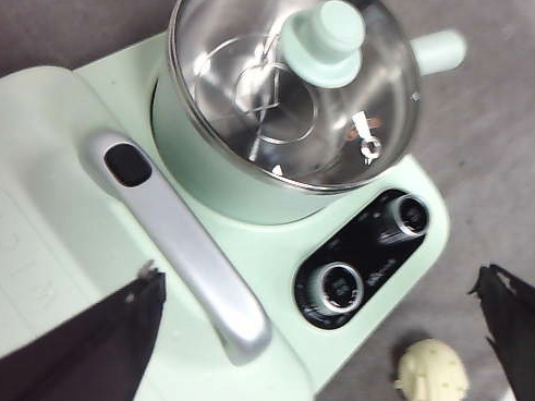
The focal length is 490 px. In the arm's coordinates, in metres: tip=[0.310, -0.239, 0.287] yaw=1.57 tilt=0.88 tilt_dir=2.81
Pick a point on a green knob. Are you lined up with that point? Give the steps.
Green knob: pixel (329, 37)
Spot straight below the gripper: (211, 351)
Gap right in the image ≈ 0.028 m
Gap up in the image ≈ 0.141 m
Image right, in the arm's axes = (cos(yaw), sin(yaw)) = (cos(1.57), sin(1.57)) = (0.001, 1.000)
Image up, in the arm's axes = (-sin(yaw), cos(yaw)) = (-1.000, 0.001)
Move = gap right × image right + gap up × image up = 0.028 × (0.001, 1.000) + 0.141 × (-1.000, 0.001) = (-0.141, 0.028) m
Goal = tip + move = (0.310, -0.239) + (-0.141, 0.028) = (0.169, -0.211) m
Distance to move = √((-0.141)² + 0.028²) = 0.144 m
Lined up (within 0.02 m)? 0.144 ≥ 0.02, so no
